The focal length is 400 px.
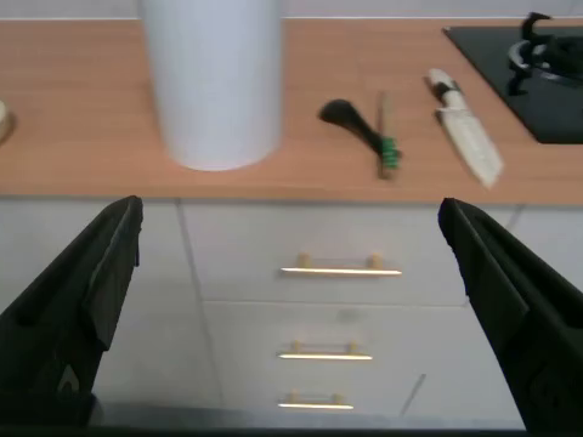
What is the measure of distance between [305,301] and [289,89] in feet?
0.962

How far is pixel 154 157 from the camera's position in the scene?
406 millimetres

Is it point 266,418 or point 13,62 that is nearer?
point 13,62

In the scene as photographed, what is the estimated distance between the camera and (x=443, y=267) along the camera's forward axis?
0.505 meters

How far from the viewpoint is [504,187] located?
16.46 inches

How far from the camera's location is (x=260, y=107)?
386 millimetres

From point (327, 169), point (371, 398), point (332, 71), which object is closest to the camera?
point (327, 169)

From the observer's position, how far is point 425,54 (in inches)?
25.37

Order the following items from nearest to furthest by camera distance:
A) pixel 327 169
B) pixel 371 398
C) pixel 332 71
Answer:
pixel 327 169 < pixel 332 71 < pixel 371 398

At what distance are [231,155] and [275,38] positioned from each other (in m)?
0.117

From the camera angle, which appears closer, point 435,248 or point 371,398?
point 435,248

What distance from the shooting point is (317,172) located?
41.0 cm

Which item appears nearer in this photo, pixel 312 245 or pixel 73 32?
pixel 312 245

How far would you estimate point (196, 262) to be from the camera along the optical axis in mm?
498

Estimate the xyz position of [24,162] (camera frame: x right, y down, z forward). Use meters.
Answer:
(-0.272, -0.058, 0.387)

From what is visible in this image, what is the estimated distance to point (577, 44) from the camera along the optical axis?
0.638 meters

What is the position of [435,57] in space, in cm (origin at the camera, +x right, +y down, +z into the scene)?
(22.3, -25.2, 63.7)

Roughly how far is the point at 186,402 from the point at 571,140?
0.875m

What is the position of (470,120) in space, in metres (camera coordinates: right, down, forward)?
(0.209, -0.115, 0.483)

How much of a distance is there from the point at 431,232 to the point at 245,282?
240 millimetres

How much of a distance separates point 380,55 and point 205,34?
1.298 ft

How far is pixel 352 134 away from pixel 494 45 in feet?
1.277

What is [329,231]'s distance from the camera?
17.90 inches
